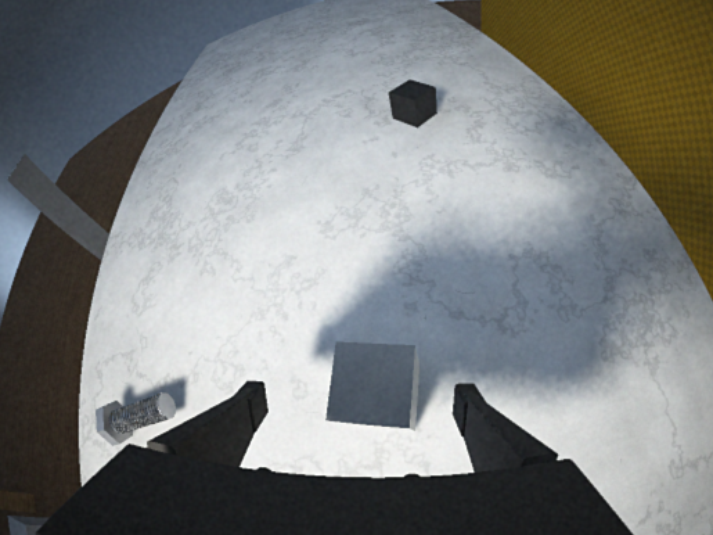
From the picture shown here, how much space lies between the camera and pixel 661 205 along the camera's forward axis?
0.383 metres

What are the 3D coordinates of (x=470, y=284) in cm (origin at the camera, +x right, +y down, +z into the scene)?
(7.2, 1.0, 20.1)

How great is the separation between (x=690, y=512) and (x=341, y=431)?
0.240m

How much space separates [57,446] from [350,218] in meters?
2.492

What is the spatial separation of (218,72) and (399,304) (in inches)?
24.18

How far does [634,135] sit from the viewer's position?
400mm

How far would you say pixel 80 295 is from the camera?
1843 mm

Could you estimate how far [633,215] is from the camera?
0.645 ft

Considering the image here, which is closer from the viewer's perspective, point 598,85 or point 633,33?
point 633,33

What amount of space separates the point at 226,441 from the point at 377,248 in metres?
0.162

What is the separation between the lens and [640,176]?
419mm

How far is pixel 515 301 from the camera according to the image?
18.8cm

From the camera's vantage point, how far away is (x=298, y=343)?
0.208 metres

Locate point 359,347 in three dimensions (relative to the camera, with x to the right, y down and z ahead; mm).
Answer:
(1, 38, 156)

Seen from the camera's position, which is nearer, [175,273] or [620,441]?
[620,441]

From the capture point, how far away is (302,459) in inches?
6.65

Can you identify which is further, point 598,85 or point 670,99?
point 598,85
